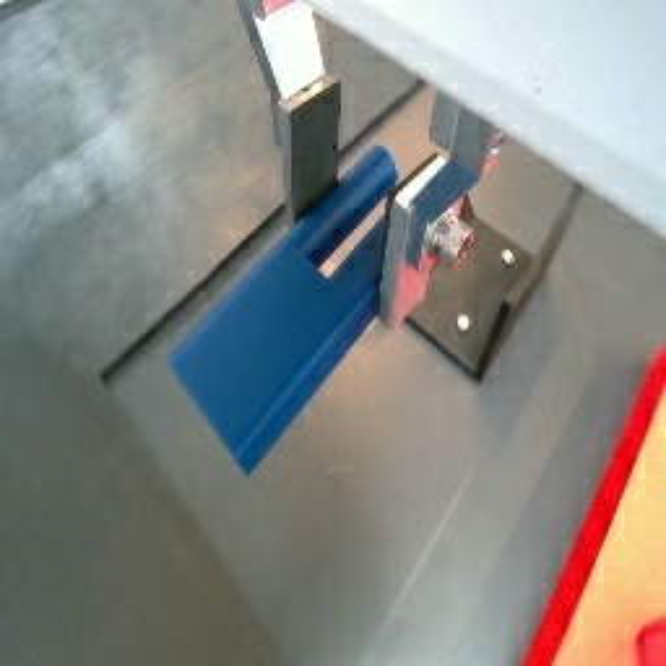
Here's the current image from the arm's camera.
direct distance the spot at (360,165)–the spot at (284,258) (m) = 0.049
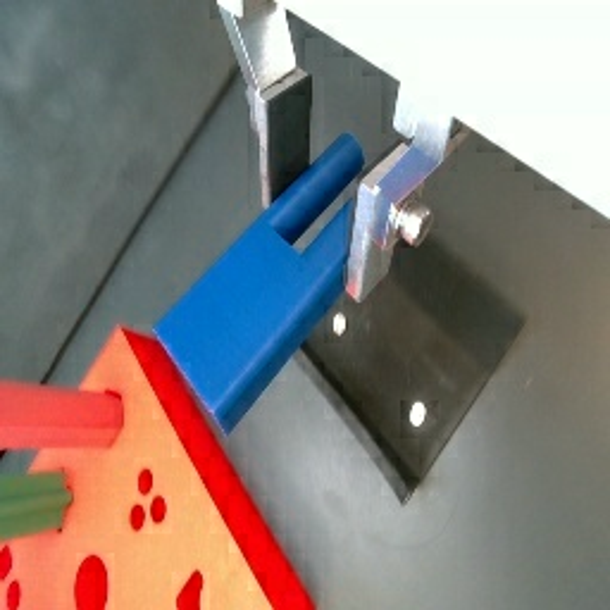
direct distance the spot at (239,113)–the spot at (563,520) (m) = 0.367
